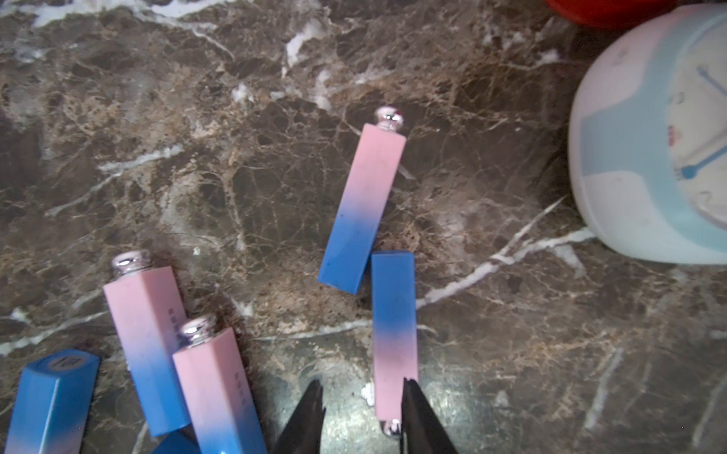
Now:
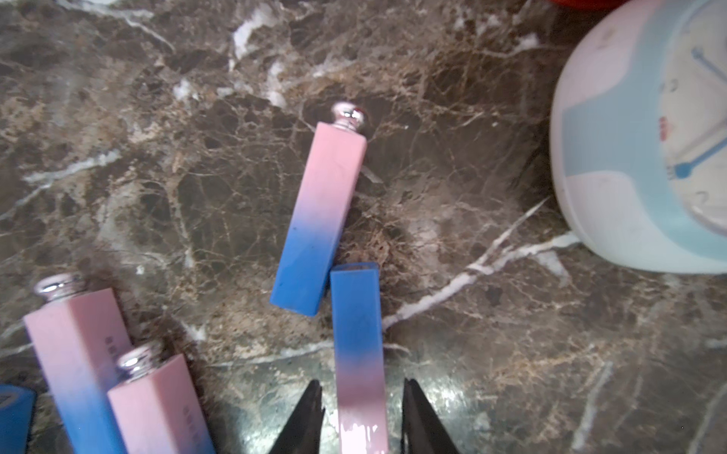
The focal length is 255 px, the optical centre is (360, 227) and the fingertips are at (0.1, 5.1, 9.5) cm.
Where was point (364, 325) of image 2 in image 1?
[400, 305]
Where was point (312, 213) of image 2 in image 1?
[358, 203]
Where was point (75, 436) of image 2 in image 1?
[143, 394]
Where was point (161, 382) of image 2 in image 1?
[217, 348]
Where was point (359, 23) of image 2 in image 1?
[398, 37]
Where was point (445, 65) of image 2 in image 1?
[473, 75]
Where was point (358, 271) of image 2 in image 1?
[397, 254]
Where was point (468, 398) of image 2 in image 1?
[489, 377]
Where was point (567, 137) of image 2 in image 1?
[584, 140]
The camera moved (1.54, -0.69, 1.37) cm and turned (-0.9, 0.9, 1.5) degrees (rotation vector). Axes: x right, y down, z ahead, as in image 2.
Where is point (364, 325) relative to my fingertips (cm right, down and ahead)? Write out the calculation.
In image 1: (400, 305)
Lens distortion: small
Corrected for the turn = (400, 305) rotated by (0.9, -0.9, -1.5) degrees = (398, 299)
Disparity in x = 398 - 364 = 34 px
Pixels from centre = 398 - 360 = 38 px
Depth = (focal length * move right - pixels from centre * move ahead) / disparity = (255 * 1.54 - 38 * 1.37) / 34 = (392.7 - 52.06) / 34 = 340.64 / 34 = 10.0 cm
Right of the camera: about 0.2 cm
Down from the camera: about 3.6 cm
Offset = (right, down, depth) - fingertips = (0.2, 3.6, 10.0) - (0.1, 5.1, 9.5) = (0.1, -1.5, 0.5) cm
Would closing now pinch that exact spot? maybe
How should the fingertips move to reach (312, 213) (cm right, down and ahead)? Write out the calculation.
In image 1: (358, 203)
Lens distortion: small
Corrected for the turn = (358, 203) rotated by (0.9, -0.9, -1.5) degrees = (353, 199)
Disparity in x = 353 - 312 = 41 px
Pixels from centre = 353 - 360 = -7 px
Depth = (focal length * move right - pixels from centre * move ahead) / disparity = (255 * 1.54 - (-7) * 1.37) / 41 = (392.7 - (-9.59)) / 41 = 402.29 / 41 = 9.8 cm
Right of the camera = (x - centre x) * depth / focal length = (312 - 360) * 9.8 / 255 = -1.8 cm
Down from the camera = (y - centre y) * depth / focal length = (213 - 227) * 9.8 / 255 = -0.5 cm
Offset = (right, down, depth) - fingertips = (-1.8, -0.5, 9.8) - (0.1, 5.1, 9.5) = (-1.9, -5.6, 0.3) cm
Would closing now pinch that exact spot? no
